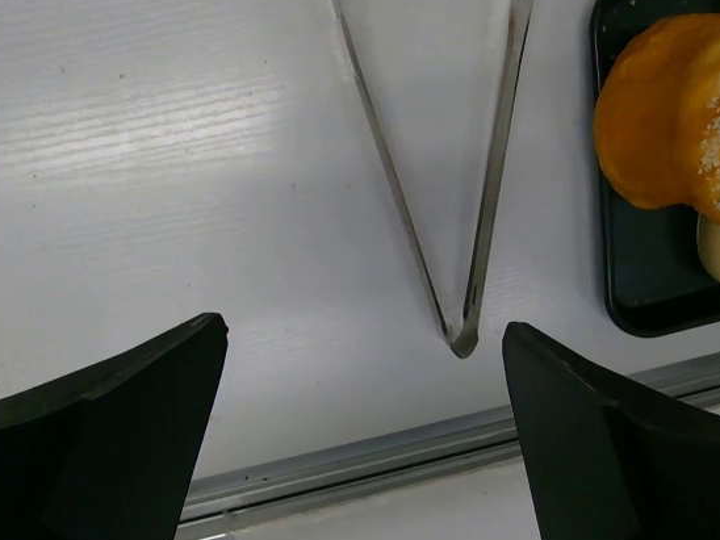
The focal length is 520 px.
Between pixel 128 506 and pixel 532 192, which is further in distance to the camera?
pixel 532 192

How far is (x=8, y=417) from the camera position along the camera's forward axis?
7.8cm

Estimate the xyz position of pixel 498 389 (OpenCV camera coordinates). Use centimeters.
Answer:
(10.1, 8.7, 37.3)

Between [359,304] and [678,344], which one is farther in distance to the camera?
[678,344]

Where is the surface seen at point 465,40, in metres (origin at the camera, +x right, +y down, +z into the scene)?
(0.063, -0.138, 0.305)

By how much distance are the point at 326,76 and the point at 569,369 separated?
0.248 m

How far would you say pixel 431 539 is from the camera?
39.3 cm

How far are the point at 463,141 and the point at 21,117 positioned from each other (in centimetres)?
25.1

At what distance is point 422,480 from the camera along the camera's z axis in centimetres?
37.8

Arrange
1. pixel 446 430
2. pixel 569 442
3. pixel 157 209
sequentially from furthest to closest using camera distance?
1. pixel 446 430
2. pixel 157 209
3. pixel 569 442

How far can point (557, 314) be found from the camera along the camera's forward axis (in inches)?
14.28

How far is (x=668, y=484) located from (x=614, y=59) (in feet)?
1.053

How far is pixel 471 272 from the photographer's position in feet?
1.132

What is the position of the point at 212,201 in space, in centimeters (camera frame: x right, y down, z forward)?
(-8.8, -4.1, 31.2)

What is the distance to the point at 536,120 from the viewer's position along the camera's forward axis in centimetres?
32.3

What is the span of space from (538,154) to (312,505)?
290 millimetres

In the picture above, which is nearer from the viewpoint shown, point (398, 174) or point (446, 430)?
point (398, 174)

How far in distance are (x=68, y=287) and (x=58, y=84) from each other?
0.115 m

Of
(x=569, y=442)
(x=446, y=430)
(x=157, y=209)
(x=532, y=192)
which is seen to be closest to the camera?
(x=569, y=442)

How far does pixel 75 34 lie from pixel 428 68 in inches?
7.68

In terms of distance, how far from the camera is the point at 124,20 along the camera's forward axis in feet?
0.920

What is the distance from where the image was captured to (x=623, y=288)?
364 mm

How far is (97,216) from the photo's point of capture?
30.6 centimetres
